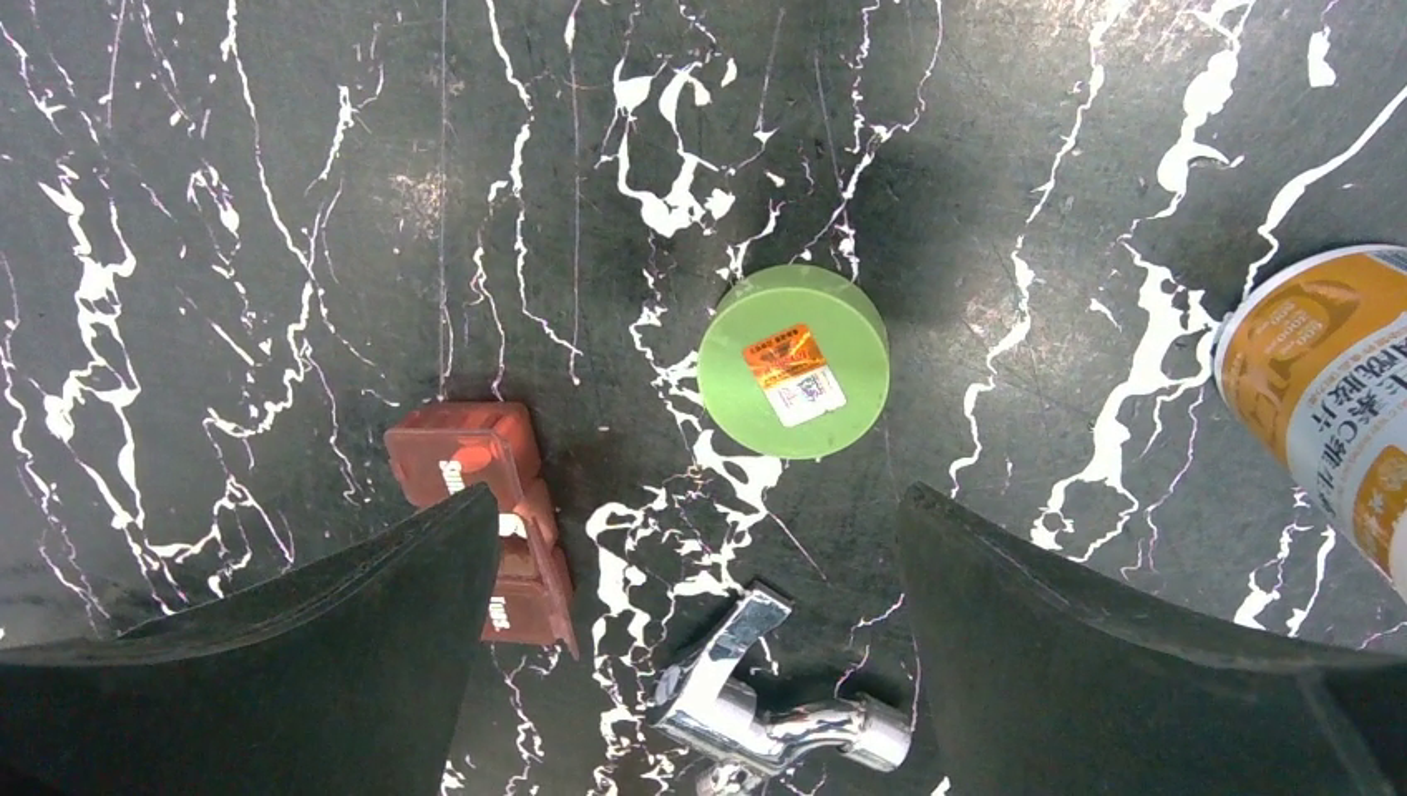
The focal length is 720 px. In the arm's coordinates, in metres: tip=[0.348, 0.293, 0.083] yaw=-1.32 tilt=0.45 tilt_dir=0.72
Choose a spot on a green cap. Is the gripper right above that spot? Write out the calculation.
Green cap: at (793, 349)
Spot straight below the gripper: (733, 398)
Gap right in the picture ≈ 0.015 m
Gap up in the picture ≈ 0.016 m
Picture right, in the arm's axes = (cos(yaw), sin(yaw)) = (cos(-1.32), sin(-1.32)) = (0.248, -0.969)
Picture up, in the arm's axes = (-sin(yaw), cos(yaw)) = (0.969, 0.248)
Move = gap right × picture right + gap up × picture up = 0.015 × (0.248, -0.969) + 0.016 × (0.969, 0.248) = (0.019, -0.011) m
Target = tip + move = (0.348, 0.293) + (0.019, -0.011) = (0.367, 0.282) m
Length of the move = √(0.019² + (-0.011)²) = 0.022 m
Lined up (within 0.02 m)? 0.022 ≥ 0.02, so no
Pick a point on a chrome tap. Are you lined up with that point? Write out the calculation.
Chrome tap: at (754, 745)
Spot straight below the gripper: (733, 398)
Gap right in the picture ≈ 0.010 m
Gap up in the picture ≈ -0.136 m
Picture right, in the arm's axes = (cos(yaw), sin(yaw)) = (cos(-1.32), sin(-1.32)) = (0.248, -0.969)
Picture up, in the arm's axes = (-sin(yaw), cos(yaw)) = (0.969, 0.248)
Move = gap right × picture right + gap up × picture up = 0.010 × (0.248, -0.969) + (-0.136) × (0.969, 0.248) = (-0.129, -0.043) m
Target = tip + move = (0.348, 0.293) + (-0.129, -0.043) = (0.219, 0.250) m
Length of the move = √((-0.129)² + (-0.043)²) = 0.136 m
Lined up (within 0.02 m)? 0.136 ≥ 0.02, so no
